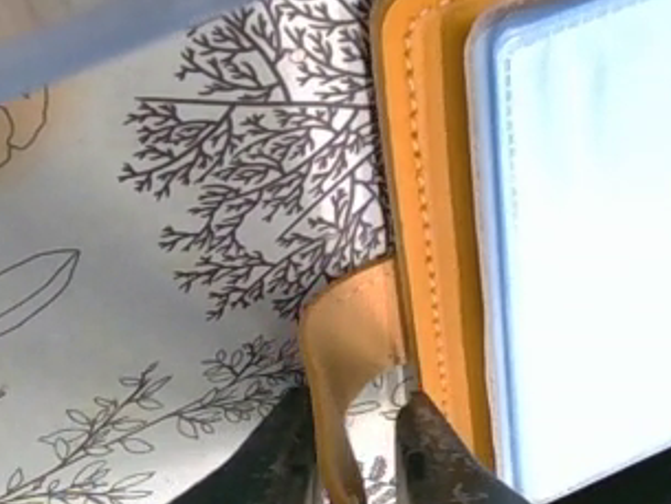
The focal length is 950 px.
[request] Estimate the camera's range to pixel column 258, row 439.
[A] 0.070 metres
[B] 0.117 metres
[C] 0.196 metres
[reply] [B] 0.117 metres
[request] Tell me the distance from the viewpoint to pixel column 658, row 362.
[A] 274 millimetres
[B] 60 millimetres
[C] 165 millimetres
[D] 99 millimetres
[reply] [C] 165 millimetres
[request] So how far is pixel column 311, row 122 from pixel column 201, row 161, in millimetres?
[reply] 15 millimetres
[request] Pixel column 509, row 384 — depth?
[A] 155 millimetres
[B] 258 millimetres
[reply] [A] 155 millimetres
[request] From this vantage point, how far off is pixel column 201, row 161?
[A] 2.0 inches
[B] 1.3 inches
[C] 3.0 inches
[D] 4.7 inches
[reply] [D] 4.7 inches
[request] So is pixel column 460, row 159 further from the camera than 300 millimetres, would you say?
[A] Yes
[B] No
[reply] [B] No
